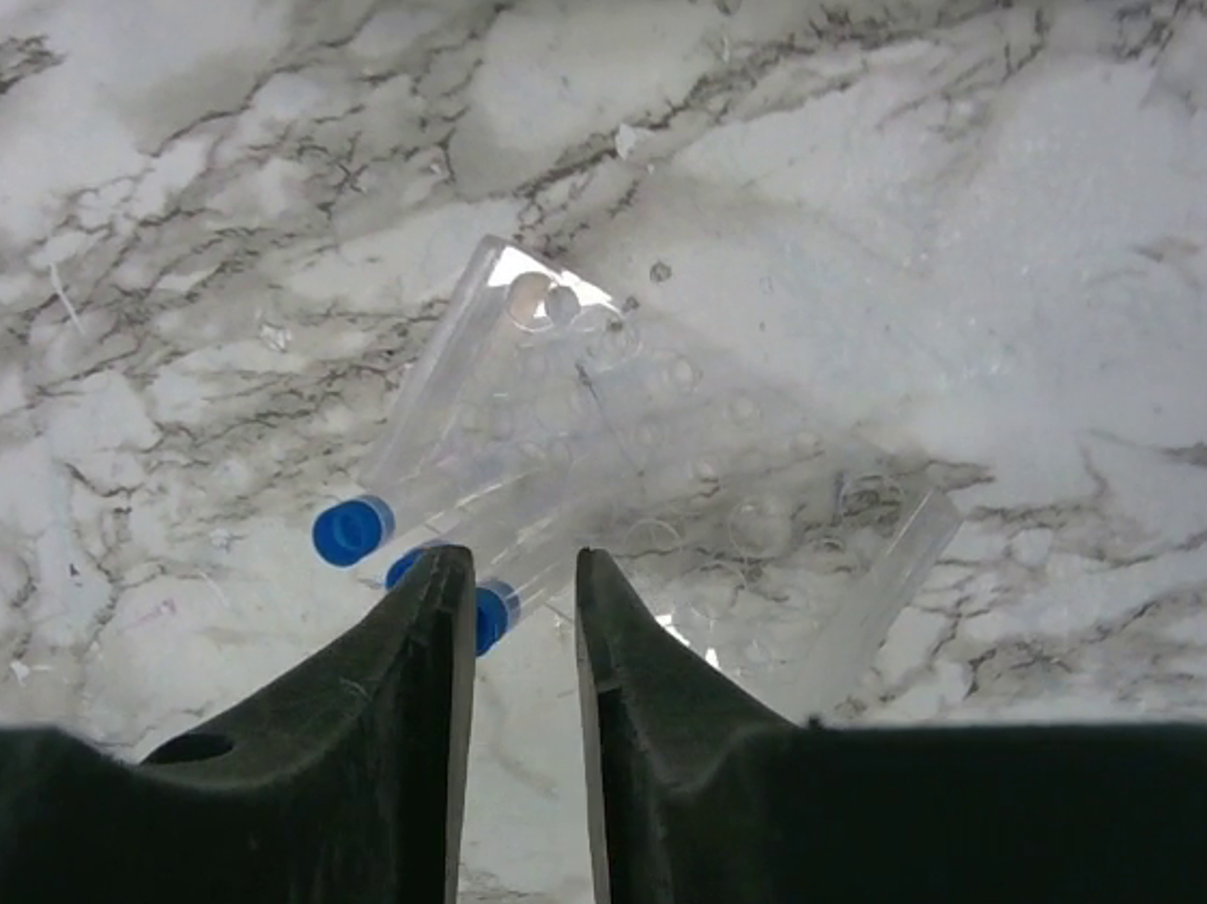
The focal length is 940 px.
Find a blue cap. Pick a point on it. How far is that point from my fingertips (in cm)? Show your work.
Where the fingertips would meet: at (523, 568), depth ~ 14.9 cm
Blue cap: at (351, 528), depth ~ 19.4 cm
Ahead = object depth - fingertip depth = 19.4 - 14.9 = 4.5 cm
Right of the fingertips ~ -3.7 cm
Down from the fingertips ~ -0.2 cm
Straight-line distance = sqrt(ahead**2 + right**2 + down**2) = sqrt(4.5**2 + (-3.7)**2 + (-0.2)**2) = 5.8 cm
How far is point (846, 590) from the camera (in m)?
0.253
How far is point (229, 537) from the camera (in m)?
0.302
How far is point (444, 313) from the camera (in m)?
0.274
